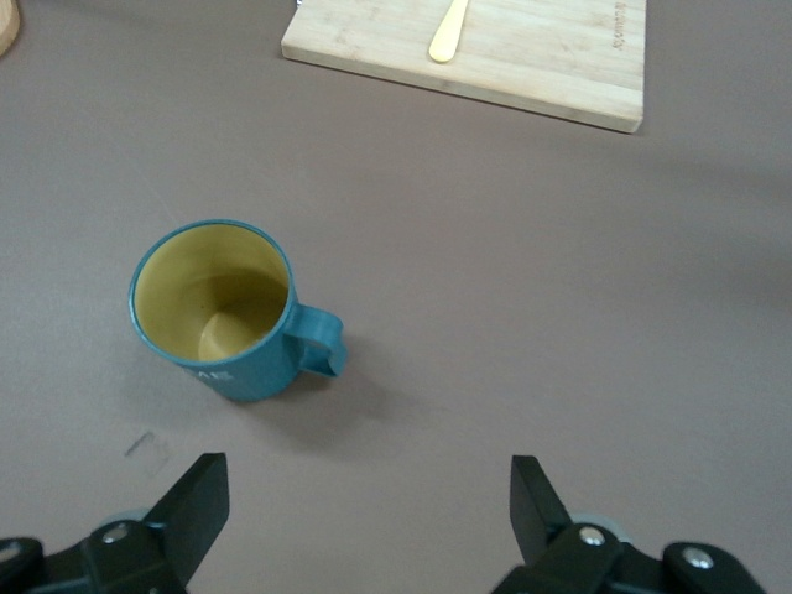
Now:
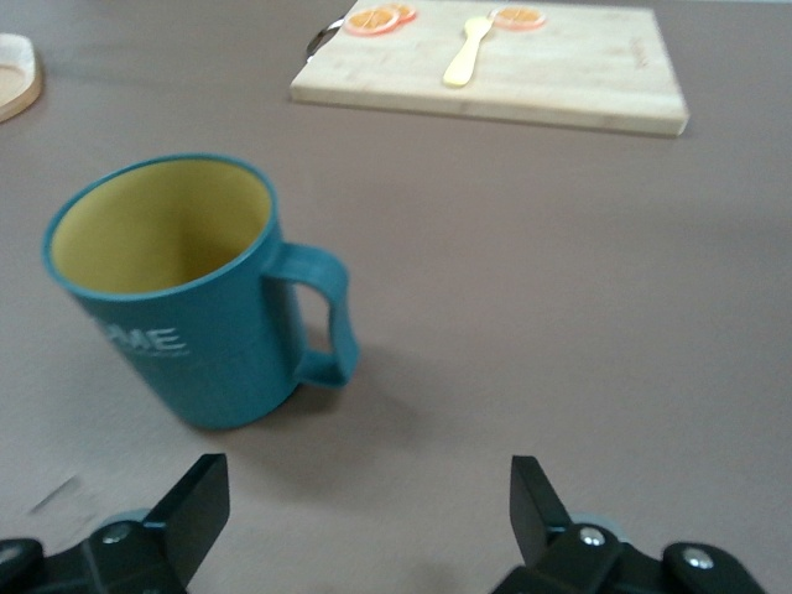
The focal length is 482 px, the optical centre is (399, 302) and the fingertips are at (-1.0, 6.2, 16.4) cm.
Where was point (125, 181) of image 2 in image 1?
[174, 242]
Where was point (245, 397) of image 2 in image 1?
[266, 388]
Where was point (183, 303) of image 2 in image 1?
[235, 363]
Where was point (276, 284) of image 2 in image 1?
[292, 337]
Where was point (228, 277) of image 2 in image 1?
[263, 346]
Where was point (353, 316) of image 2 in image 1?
[342, 312]
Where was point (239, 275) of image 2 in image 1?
[270, 342]
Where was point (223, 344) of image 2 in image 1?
[256, 372]
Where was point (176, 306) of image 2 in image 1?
[230, 365]
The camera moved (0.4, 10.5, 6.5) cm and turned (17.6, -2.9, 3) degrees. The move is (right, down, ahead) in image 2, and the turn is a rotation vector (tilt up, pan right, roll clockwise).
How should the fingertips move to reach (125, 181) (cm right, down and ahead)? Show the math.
Same point in image 1: (174, 242)
Lens distortion: small
With the camera's turn undone = (174, 242) rotated by (-17.6, 2.9, -3) degrees = (202, 402)
Shift in y = 402 − 181 = 221 px
Pixels from centre = 402 − 302 = 100 px
Depth = (focal length × move down − pixels from centre × move ahead) ÷ shift = (482 × 10.5 − 100 × 6.5) ÷ 221 = (5061 − 650) ÷ 221 = 4411 ÷ 221 = 20.0 cm
Right of the camera ≈ -11.5 cm
Down from the camera ≈ -5.1 cm
From the fingertips = (right, down, depth) − fingertips = (-11.5, -5.1, 20.0) − (-1.0, 6.2, 16.4) = (-10.5, -11.3, 3.6) cm
Would closing now pinch that exact spot? no
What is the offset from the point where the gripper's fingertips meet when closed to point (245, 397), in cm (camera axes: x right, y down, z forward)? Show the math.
Same point in image 1: (266, 388)
Lens distortion: small
With the camera's turn undone = (266, 388) rotated by (-17.6, 2.9, -3) degrees = (288, 560)
Shift in y = 560 − 397 = 163 px
Pixels from centre = 560 − 302 = 258 px
Depth = (focal length × move down − pixels from centre × move ahead) ÷ shift = (482 × 10.5 − 258 × 6.5) ÷ 163 = (5061 − 1677) ÷ 163 = 3384 ÷ 163 = 20.8 cm
Right of the camera = (x − centre x) × depth ÷ focal length = (245 − 399) × 20.8 ÷ 482 = -6.6 cm
Down from the camera = (y − centre y) × depth ÷ focal length = (397 − 302) × 20.8 ÷ 482 = 4.1 cm
From the fingertips = (right, down, depth) − fingertips = (-6.6, 4.1, 20.8) − (-1.0, 6.2, 16.4) = (-5.6, -2.1, 4.4) cm
Would closing now pinch that exact spot? no
